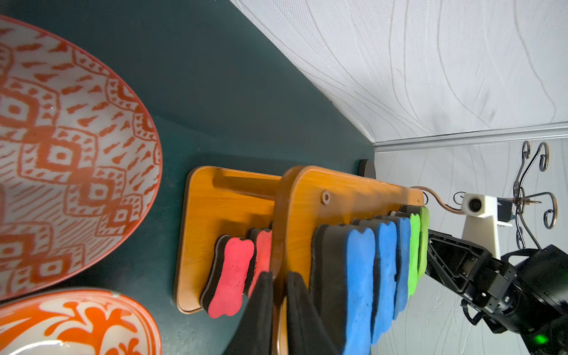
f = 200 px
Operator: Give me the depth of the spot at pixel (358, 167). Use millimeters.
Robot: 597 mm
Operator: Do you think the spot at pixel (101, 69) or the spot at pixel (215, 101) is closer to the camera?
Robot: the spot at pixel (101, 69)
Operator: From the camera, how far is the spot at pixel (289, 90)? Use millimeters.
Robot: 341 mm
Operator: How far does the camera sit from the spot at pixel (256, 131)? Use millimeters.
Robot: 279 mm
Operator: Please give distance of the spot at pixel (256, 131) from the spot at pixel (215, 101). Use millimeters.
Robot: 68 mm
Operator: Depth-wise, which is further back, the spot at pixel (377, 33) or the spot at pixel (70, 124)?
Robot: the spot at pixel (377, 33)
